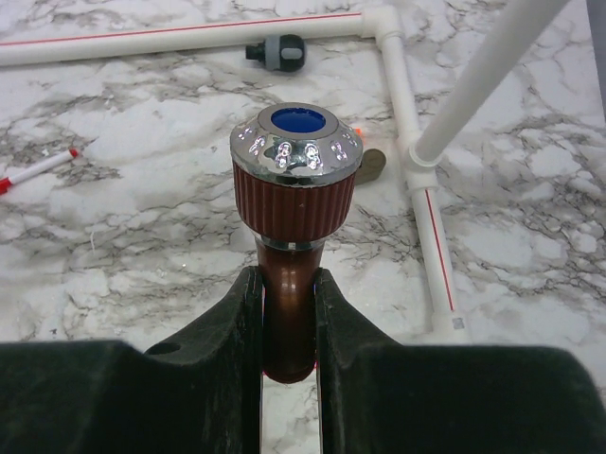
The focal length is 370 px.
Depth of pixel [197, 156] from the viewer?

40.9 cm

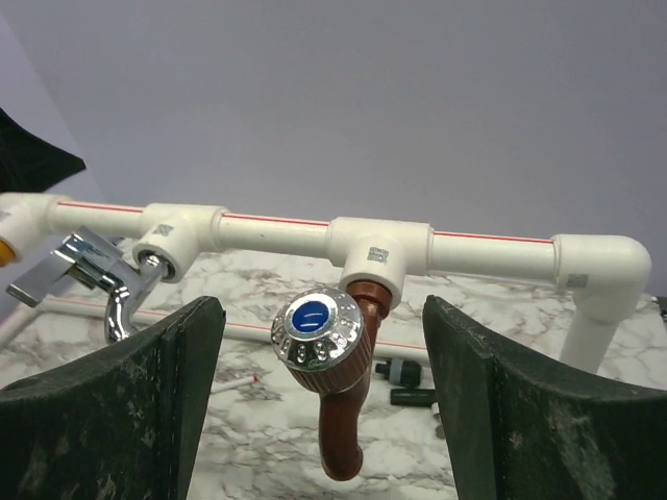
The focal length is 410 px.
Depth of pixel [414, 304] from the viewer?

73.2 cm

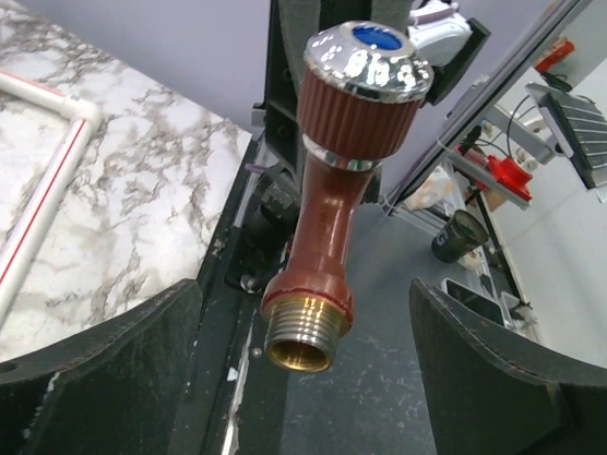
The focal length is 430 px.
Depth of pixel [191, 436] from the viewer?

41.7 cm

